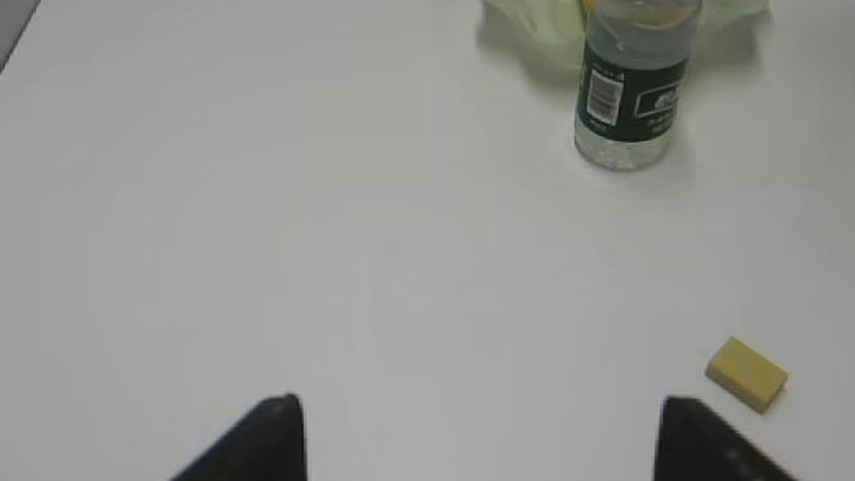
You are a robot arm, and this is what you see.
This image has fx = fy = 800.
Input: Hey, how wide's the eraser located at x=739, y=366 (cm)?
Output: Probably around 2.2 cm.
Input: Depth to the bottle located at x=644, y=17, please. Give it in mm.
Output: That's 412 mm.
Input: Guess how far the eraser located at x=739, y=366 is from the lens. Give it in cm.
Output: 38.2 cm.
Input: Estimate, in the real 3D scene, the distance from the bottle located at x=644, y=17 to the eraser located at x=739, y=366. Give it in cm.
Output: Somewhere around 18.0 cm.
